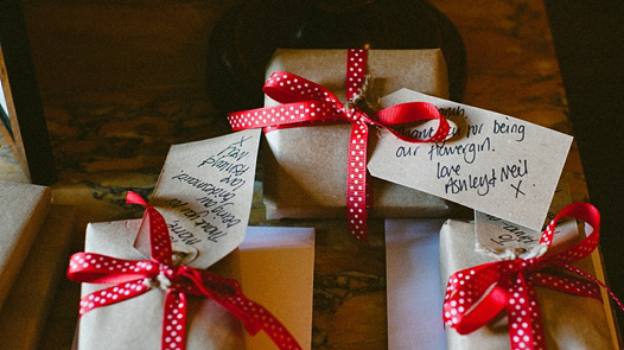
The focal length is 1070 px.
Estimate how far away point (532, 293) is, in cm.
49.6
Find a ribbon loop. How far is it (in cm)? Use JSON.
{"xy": [176, 303], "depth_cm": 48.5}
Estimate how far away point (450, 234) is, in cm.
53.2
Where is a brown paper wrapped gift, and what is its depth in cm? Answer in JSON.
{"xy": [140, 344], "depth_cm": 47.6}
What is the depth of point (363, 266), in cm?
56.0
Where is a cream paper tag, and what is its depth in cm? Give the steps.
Location: (477, 160)
Opposite edges: (375, 141), (558, 177)
Size in the image = sqrt((558 - 375)^2 + (177 - 141)^2) = 187 px
Physical size: about 9.3 cm
Distance = focal length * physical size / size in the image = 1070 * 9.3 / 187 = 53.2 cm
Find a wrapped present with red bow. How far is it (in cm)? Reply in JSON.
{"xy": [528, 329], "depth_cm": 48.4}
